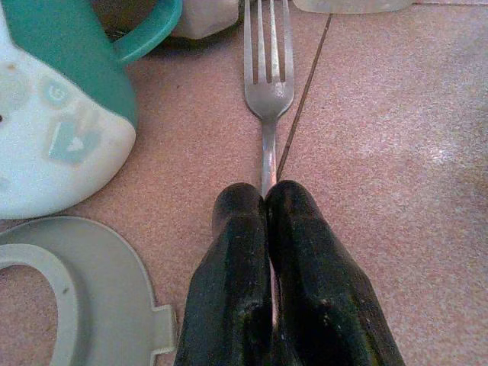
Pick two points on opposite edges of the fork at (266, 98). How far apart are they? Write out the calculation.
Actual size ~ 2.1 cm
Endpoints: (245, 98), (293, 98)
Size in the image = 293 - 245 = 48 px
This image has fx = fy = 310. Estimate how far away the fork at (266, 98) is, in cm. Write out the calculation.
Depth = focal length * actual size / size in the image = 310 * 2.1 / 48 = 13.6 cm
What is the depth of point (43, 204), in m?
0.093
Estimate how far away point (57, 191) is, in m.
0.092
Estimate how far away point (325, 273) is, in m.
0.061
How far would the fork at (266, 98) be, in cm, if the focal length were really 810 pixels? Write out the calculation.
Depth = focal length * actual size / size in the image = 810 * 2.1 / 48 = 35.4 cm
